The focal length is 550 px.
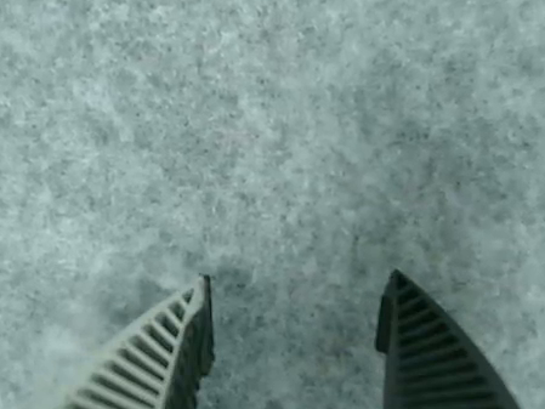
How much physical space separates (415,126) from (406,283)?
0.117 feet

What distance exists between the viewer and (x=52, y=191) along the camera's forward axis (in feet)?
0.364

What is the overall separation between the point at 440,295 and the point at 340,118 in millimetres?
47

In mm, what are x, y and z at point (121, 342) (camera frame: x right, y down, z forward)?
(-27, 25, 97)

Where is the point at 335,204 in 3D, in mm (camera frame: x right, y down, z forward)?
(14, 0, 122)

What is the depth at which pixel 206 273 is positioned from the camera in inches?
4.60

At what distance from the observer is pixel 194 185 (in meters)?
0.116

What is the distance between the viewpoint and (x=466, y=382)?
9.2cm

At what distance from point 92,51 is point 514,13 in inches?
3.71

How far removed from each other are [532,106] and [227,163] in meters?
0.074

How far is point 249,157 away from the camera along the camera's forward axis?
0.118 metres

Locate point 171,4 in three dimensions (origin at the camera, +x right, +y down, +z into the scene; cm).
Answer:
(-2.0, -4.1, 11.4)

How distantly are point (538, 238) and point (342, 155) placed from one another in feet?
0.173

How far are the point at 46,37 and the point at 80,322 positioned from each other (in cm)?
5.7

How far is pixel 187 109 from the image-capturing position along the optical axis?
115 millimetres

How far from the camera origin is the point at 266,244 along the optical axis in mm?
119

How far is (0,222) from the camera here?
0.109 meters

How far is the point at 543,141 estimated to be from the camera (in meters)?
0.132
